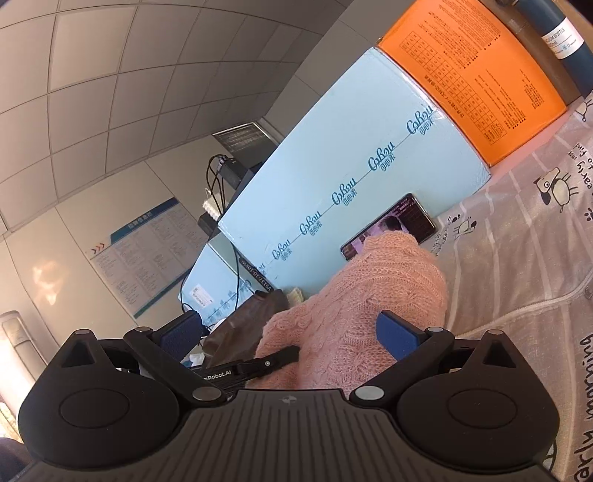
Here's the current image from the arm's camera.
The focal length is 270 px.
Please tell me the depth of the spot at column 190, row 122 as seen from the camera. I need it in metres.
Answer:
2.948 metres
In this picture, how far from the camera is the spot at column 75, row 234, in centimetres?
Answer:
200.6 centimetres
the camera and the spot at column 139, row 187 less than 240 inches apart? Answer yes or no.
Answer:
Yes
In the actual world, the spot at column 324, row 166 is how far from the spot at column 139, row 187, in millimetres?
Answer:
2760 millimetres
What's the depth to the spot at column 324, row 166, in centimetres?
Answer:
44.4 centimetres
